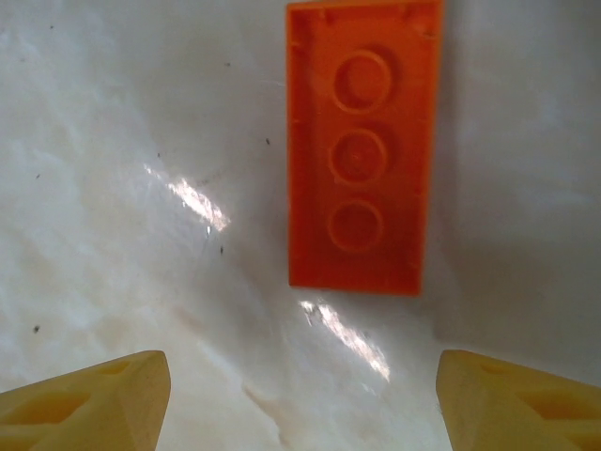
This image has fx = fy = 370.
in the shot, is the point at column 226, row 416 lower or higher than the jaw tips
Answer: In the shot, the point at column 226, row 416 appears lower than the jaw tips.
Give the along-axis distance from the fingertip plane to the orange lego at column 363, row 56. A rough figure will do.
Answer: About 2 cm.
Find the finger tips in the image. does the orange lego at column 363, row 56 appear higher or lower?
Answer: In the image, the orange lego at column 363, row 56 appears higher than the finger tips.
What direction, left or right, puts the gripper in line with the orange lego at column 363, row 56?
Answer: From what I can see, right.
